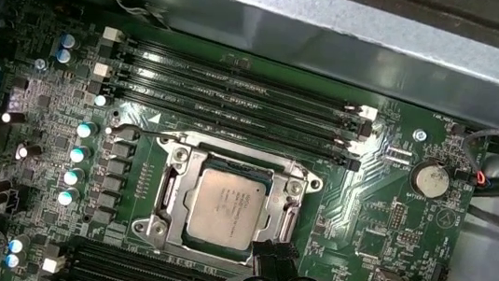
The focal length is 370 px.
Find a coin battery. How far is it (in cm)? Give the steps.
Position in the image: (431, 177)
Edge pixels: (412, 170), (447, 188)
Size in pixels = √((447 − 412)² + (188 − 170)²) = 39 px
Physical size ≈ 2.3 cm
Distance = focal length × physical size / size in pixels = 370 × 2.3 / 39 = 21.8 cm
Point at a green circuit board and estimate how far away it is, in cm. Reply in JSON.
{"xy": [363, 205], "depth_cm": 22.7}
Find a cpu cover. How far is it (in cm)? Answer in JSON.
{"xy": [176, 189], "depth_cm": 21.6}
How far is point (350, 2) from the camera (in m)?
0.071
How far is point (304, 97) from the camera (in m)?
0.220
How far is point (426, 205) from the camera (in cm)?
22.8
